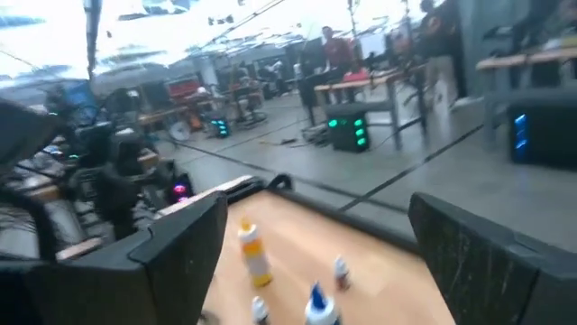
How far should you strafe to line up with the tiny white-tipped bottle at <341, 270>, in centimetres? Measured sideways from the fingers, the position of the tiny white-tipped bottle at <341, 270> is 6.4 centimetres right.
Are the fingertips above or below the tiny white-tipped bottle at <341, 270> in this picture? The fingertips appear above the tiny white-tipped bottle at <341, 270> in the picture.
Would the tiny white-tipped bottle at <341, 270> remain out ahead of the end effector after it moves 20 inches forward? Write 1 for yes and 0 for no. 0
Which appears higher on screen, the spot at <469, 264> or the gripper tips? The gripper tips are higher in the photo.
